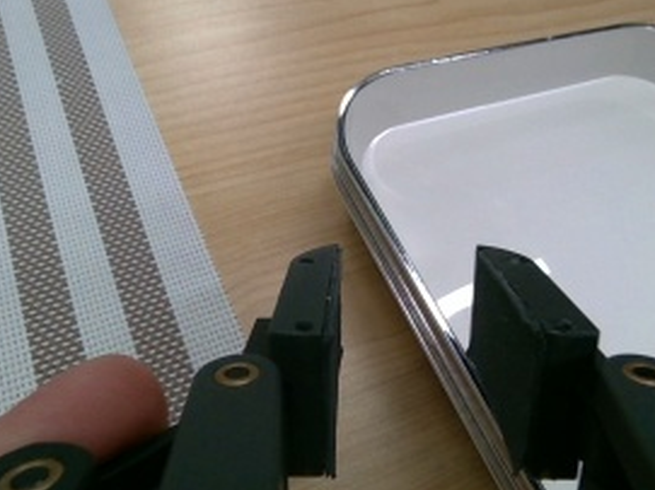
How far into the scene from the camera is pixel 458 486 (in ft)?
0.404

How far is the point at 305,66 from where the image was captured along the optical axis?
0.204 metres

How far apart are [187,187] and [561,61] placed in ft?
0.472

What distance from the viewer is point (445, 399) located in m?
0.135

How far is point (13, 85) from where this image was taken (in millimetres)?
181

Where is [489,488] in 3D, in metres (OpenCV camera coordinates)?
(0.040, 0.060, 0.124)

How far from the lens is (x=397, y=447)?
0.127 meters

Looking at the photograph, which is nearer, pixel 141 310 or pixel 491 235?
pixel 141 310

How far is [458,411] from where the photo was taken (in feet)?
0.414

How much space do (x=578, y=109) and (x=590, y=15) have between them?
0.084 m

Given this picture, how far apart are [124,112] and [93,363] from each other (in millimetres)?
125

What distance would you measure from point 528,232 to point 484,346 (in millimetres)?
85

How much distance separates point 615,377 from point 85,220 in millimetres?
141

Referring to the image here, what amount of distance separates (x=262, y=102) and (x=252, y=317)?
8.4 centimetres

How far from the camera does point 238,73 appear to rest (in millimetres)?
197

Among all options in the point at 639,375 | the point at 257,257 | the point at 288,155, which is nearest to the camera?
the point at 639,375

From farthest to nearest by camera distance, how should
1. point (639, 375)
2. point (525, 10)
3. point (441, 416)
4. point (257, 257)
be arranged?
point (525, 10), point (257, 257), point (441, 416), point (639, 375)

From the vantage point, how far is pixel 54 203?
0.157m

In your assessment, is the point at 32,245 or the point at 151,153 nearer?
the point at 32,245

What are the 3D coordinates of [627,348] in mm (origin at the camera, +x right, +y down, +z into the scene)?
(86, 30, 143)

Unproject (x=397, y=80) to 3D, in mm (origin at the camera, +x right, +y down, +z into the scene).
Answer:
(23, -53, 168)

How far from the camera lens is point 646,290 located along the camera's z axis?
158 millimetres
